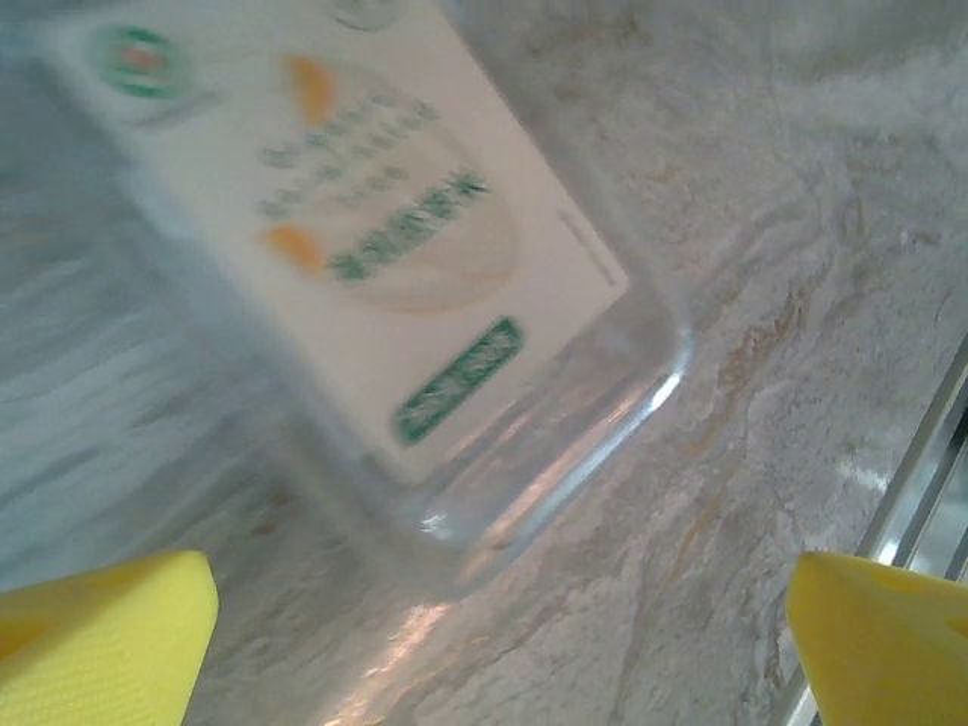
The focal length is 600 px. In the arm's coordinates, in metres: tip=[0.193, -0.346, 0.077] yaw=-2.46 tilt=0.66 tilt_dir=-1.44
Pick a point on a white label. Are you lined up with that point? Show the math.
White label: at (357, 180)
Spot straight below the gripper: (406, 525)
Gap right in the picture ≈ -0.023 m
Gap up in the picture ≈ 0.067 m
Picture right, in the arm's axes = (cos(yaw), sin(yaw)) = (cos(-2.46), sin(-2.46)) = (-0.777, -0.630)
Picture up, in the arm's axes = (-sin(yaw), cos(yaw)) = (0.630, -0.777)
Move = gap right × picture right + gap up × picture up = -0.023 × (-0.777, -0.630) + 0.067 × (0.630, -0.777) = (0.060, -0.038) m
Goal = tip + move = (0.193, -0.346) + (0.060, -0.038) = (0.253, -0.384) m
Distance to move = √(0.060² + (-0.038)²) = 0.071 m
Lined up (within 0.02 m)? 0.071 ≥ 0.02, so no
